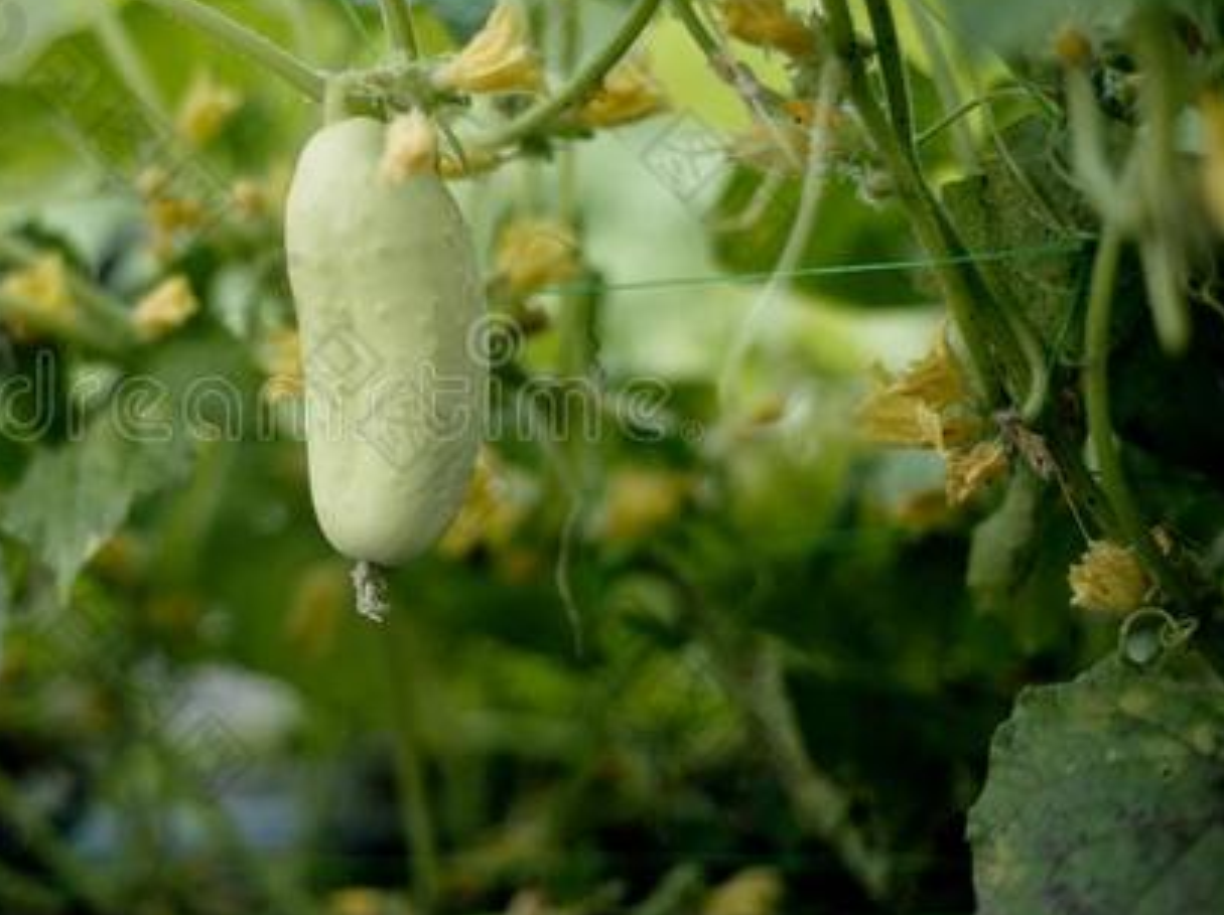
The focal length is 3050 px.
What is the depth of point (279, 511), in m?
1.115
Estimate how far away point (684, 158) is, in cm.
84.3
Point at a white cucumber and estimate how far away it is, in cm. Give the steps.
Pixel: (382, 342)
Edges: (364, 119), (406, 560)
Span in the image = √((406 − 364)² + (560 − 119)²) = 443 px
Real span ≈ 9.7 cm
Distance = focal length × real span ÷ span in the image = 3050 × 9.7 ÷ 443 = 66.8 cm
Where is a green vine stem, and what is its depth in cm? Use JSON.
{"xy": [890, 143], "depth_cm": 68.0}
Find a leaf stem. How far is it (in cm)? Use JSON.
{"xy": [1119, 481], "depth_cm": 67.6}
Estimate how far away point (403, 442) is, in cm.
66.6
